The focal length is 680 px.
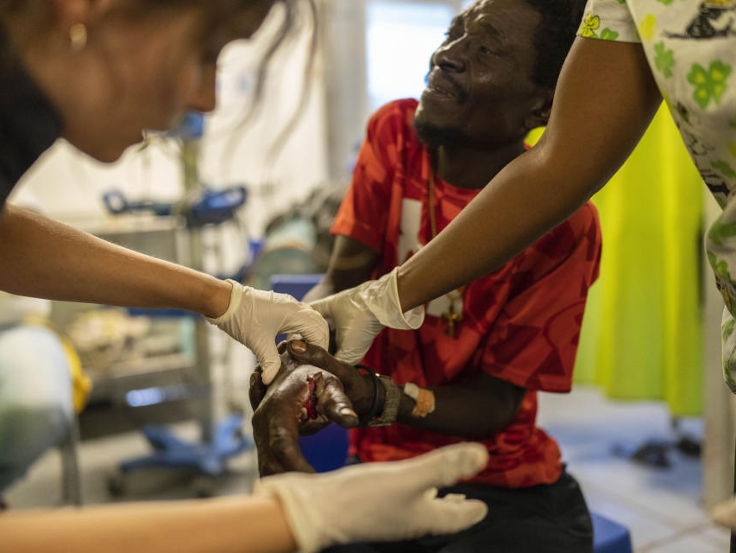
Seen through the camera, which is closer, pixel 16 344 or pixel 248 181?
pixel 16 344

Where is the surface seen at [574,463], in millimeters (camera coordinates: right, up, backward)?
(766, -694, -2531)

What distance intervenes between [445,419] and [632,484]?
1644 mm

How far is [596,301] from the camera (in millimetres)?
2537

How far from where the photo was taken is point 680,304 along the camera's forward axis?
217 cm

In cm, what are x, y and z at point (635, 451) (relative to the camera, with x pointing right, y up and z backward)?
(101, -66, -256)

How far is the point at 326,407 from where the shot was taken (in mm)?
821

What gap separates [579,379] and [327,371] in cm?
184

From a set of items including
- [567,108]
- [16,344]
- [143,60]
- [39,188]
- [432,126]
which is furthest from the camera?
[39,188]

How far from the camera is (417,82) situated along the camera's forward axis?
1.27 metres

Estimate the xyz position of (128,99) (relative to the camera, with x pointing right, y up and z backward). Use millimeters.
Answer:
(-203, 149, -574)

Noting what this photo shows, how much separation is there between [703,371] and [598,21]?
1718mm

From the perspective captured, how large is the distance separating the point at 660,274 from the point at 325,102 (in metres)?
1.91

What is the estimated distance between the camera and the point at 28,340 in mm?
1936

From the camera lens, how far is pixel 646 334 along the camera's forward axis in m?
2.27

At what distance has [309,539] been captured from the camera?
1.79ft

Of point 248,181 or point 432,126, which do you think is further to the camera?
point 248,181

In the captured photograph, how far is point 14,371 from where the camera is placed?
182 cm

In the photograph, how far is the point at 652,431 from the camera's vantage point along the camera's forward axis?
2.80 metres

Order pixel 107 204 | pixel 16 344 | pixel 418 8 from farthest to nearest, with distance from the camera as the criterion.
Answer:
pixel 418 8, pixel 107 204, pixel 16 344

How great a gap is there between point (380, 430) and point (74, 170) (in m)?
2.39

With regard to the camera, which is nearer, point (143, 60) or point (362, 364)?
point (143, 60)

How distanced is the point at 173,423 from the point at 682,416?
2.12 metres
